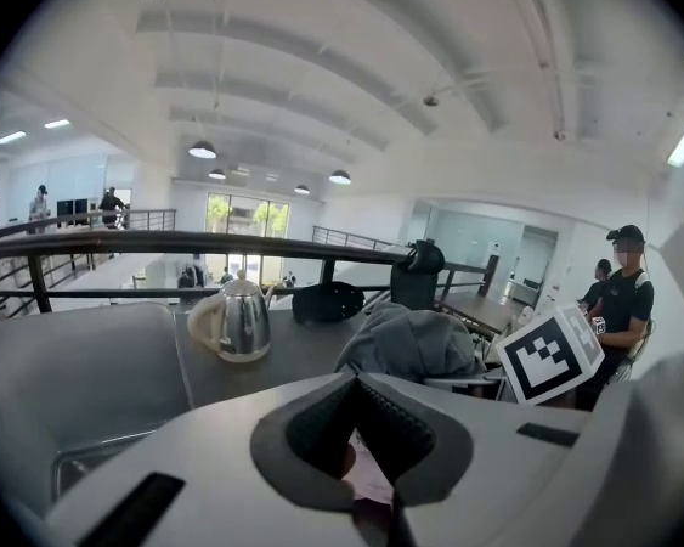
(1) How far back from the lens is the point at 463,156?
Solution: 292.0 cm
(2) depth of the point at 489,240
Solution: 407.5 cm
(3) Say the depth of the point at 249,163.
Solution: 518.8 cm
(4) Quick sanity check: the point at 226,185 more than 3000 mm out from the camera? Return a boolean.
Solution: true
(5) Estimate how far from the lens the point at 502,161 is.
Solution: 231.2 cm
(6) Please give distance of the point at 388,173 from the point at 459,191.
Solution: 217.8 cm
